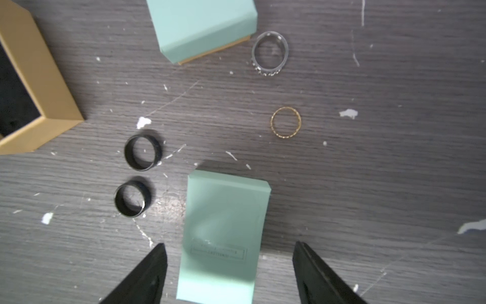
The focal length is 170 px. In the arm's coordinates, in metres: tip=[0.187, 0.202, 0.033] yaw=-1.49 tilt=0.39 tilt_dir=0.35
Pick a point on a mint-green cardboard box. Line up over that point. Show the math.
Mint-green cardboard box: at (226, 203)
Spot straight below the gripper: (236, 247)
Gap right in the picture ≈ -0.006 m
Gap up in the picture ≈ 0.024 m
Picture right, in the arm's axes = (cos(yaw), sin(yaw)) = (cos(-1.49), sin(-1.49)) = (0.081, -0.997)
Picture up, in the arm's axes = (-sin(yaw), cos(yaw)) = (0.997, 0.081)
Move = gap right · picture right + gap up · picture up = -0.006 · (0.081, -0.997) + 0.024 · (0.997, 0.081) = (0.023, 0.008) m
New position = tip + move = (0.187, 0.202) + (0.023, 0.008) = (0.210, 0.210) m
Length of the move = √(0.023² + 0.008²) = 0.024 m
Lined up to begin with (within 0.02 m)? 0.024 ≥ 0.02, so no
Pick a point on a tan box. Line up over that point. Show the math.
Tan box: at (34, 64)
Spot straight below the gripper: (236, 247)
Gap right in the picture ≈ -0.126 m
Gap up in the picture ≈ 0.100 m
Picture right, in the arm's axes = (cos(yaw), sin(yaw)) = (cos(-1.49), sin(-1.49)) = (0.081, -0.997)
Picture up, in the arm's axes = (-sin(yaw), cos(yaw)) = (0.997, 0.081)
Move = gap right · picture right + gap up · picture up = -0.126 · (0.081, -0.997) + 0.100 · (0.997, 0.081) = (0.089, 0.134) m
New position = tip + move = (0.187, 0.202) + (0.089, 0.134) = (0.276, 0.336) m
Length of the move = √(0.089² + 0.134²) = 0.161 m
Lined up to begin with (within 0.02 m)? 0.161 ≥ 0.02, so no
